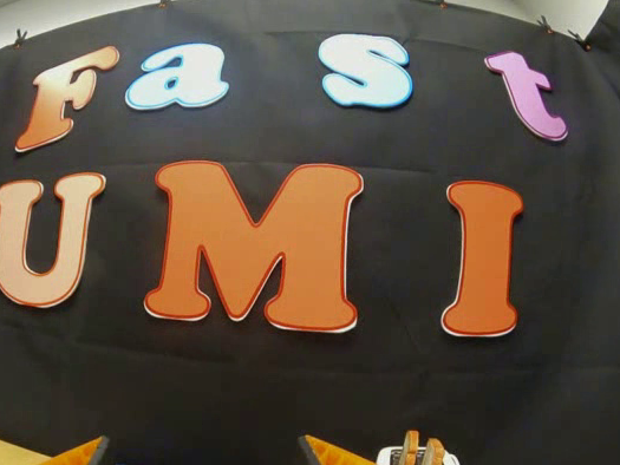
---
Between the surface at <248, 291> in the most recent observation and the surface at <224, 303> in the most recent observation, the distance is forty-six millimetres.
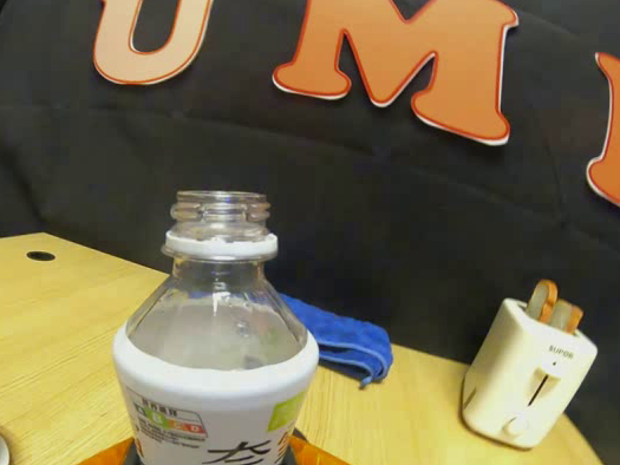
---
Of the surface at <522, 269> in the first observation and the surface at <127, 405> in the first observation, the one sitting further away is the surface at <522, 269> in the first observation.
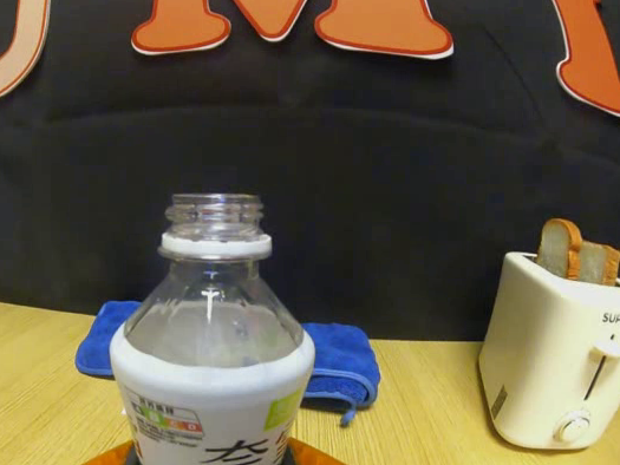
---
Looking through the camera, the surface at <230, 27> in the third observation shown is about three hundred forty-eight millimetres away.
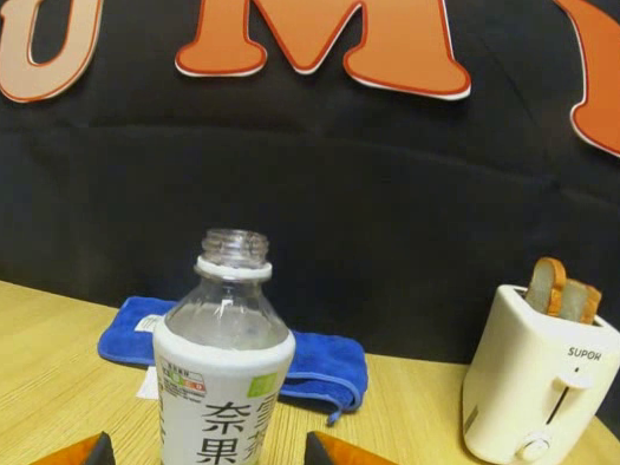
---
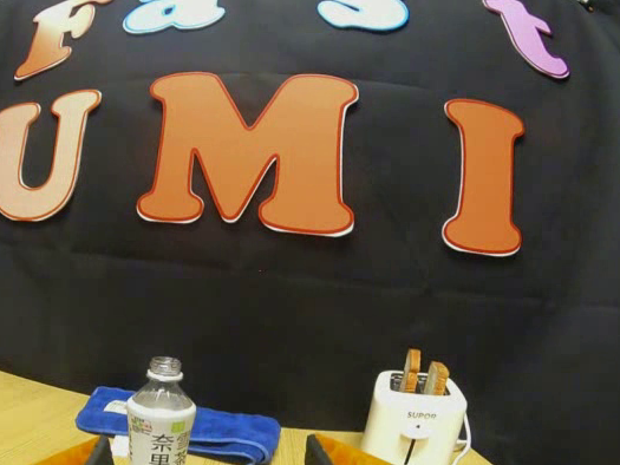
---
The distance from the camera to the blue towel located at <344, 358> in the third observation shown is three hundred fifty-four millimetres.
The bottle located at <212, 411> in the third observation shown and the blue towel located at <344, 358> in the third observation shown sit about three hundred two millimetres from each other.
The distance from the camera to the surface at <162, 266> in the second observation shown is six hundred twenty-five millimetres.
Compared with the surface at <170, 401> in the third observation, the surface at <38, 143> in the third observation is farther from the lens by two hundred ninety-eight millimetres.
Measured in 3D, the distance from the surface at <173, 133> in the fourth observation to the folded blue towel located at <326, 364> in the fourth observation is three hundred sixty-two millimetres.
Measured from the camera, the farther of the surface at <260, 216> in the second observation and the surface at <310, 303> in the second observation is the surface at <310, 303> in the second observation.
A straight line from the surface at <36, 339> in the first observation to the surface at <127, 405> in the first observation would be two hundred thirty-one millimetres long.
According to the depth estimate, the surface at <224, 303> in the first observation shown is five hundred eighty-one millimetres from the camera.
